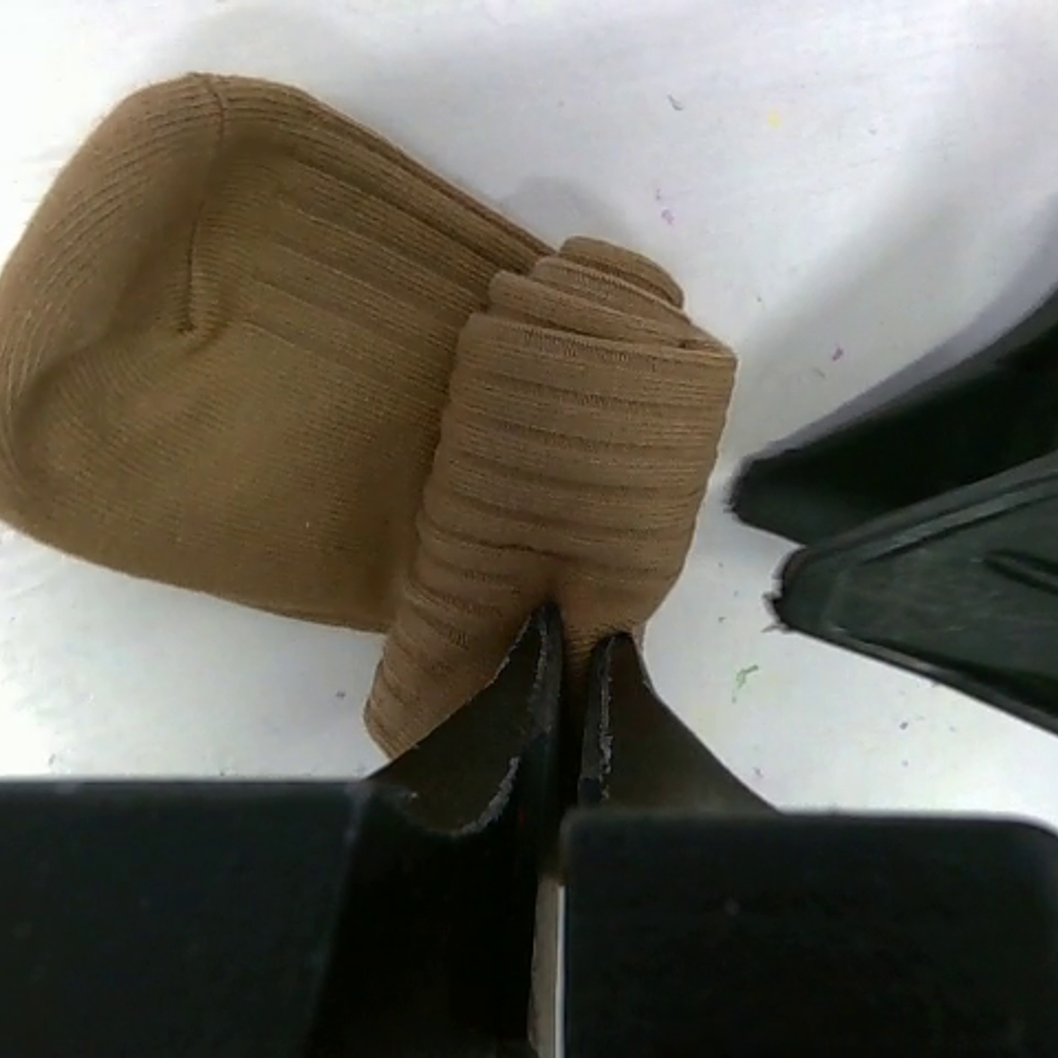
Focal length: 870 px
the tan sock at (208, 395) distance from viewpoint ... 13.2 cm.
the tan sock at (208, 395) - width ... 10.2 cm.
